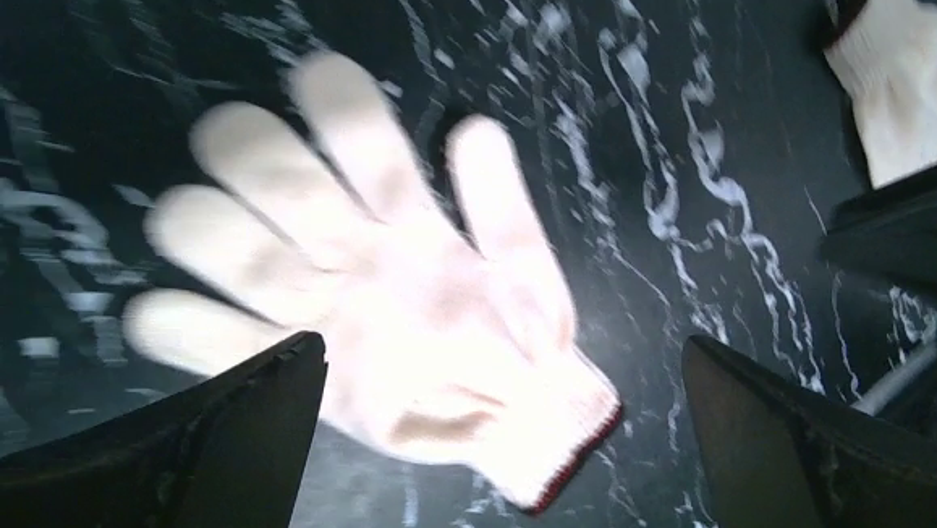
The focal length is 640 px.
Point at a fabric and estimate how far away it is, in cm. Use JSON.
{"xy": [458, 366], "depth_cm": 27.4}
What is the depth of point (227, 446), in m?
0.099
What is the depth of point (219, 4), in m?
0.226
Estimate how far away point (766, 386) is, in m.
0.107
